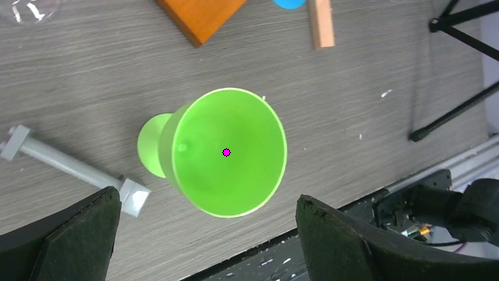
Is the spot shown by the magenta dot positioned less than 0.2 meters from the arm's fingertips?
Yes.
